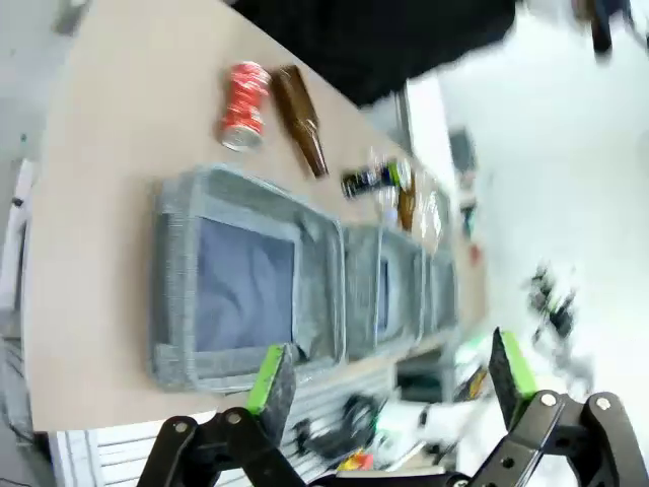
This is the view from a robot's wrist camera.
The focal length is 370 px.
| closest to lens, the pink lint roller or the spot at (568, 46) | not visible |
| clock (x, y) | not visible |
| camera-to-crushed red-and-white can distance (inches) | 18 |
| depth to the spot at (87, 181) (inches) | 12 |
